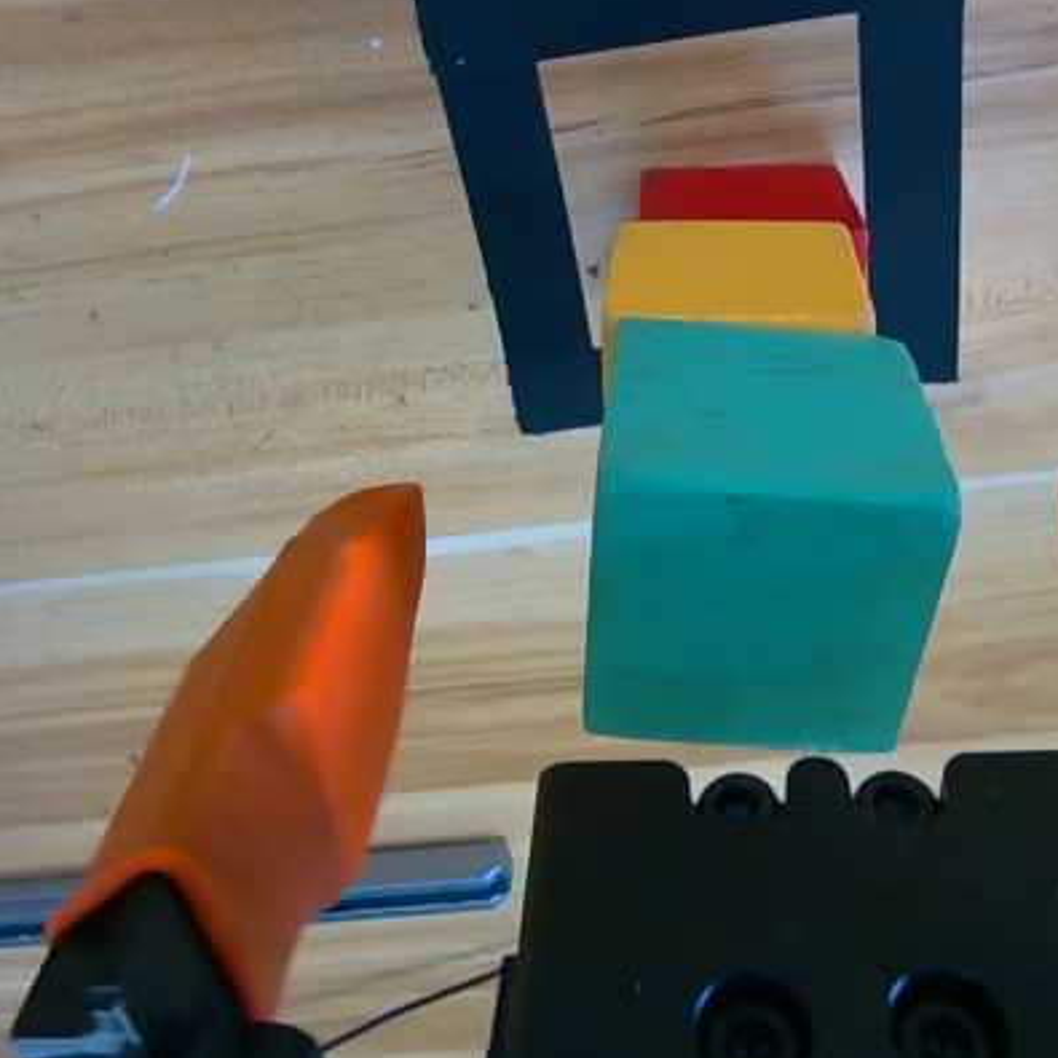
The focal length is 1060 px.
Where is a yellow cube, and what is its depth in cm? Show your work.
Pixel: (732, 274)
Edge pixels: (607, 304), (855, 259)
Apparent span = sqrt((855 - 607)**2 + (304 - 259)**2) = 252 px
True span ~ 3.9 cm
Distance from the camera = focal length * true span / apparent span = 1060 * 3.9 / 252 = 16.4 cm
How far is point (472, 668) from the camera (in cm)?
28.8
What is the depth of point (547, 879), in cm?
7.0
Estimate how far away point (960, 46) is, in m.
0.202
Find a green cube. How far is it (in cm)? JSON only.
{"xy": [775, 502], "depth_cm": 11.3}
